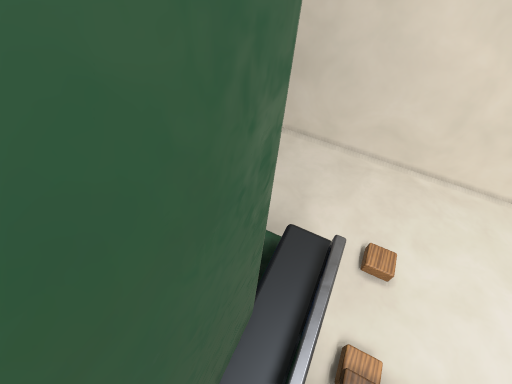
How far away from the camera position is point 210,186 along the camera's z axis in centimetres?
15.1

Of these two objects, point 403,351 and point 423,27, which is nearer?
point 403,351

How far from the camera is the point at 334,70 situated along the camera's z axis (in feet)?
5.59

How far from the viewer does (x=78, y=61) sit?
59 millimetres

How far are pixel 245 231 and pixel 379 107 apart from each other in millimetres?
1799

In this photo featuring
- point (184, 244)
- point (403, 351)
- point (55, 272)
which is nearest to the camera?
point (55, 272)

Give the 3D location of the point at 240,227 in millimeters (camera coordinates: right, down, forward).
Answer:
(-15, 35, 249)

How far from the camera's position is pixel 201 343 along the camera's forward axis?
0.928ft

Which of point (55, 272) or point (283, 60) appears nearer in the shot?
point (55, 272)

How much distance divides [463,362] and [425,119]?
1.35 m

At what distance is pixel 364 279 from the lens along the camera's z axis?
1.35m

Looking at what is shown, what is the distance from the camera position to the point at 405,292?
1313 mm

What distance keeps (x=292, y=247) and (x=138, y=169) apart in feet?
2.67

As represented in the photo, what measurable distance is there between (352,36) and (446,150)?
98.5 centimetres

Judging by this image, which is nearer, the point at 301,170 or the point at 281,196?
the point at 281,196

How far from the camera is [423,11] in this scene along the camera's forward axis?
1.32 metres

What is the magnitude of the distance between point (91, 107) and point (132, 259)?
0.216ft

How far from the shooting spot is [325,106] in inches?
74.77

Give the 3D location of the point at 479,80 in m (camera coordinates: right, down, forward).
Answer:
(1.233, -0.615, 1.403)

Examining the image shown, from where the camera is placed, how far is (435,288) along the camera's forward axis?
1.34 meters

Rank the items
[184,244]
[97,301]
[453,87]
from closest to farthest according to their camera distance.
[97,301], [184,244], [453,87]

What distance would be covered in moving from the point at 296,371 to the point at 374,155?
1.78 meters

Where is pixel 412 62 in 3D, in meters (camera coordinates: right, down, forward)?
(0.913, -0.755, 1.483)
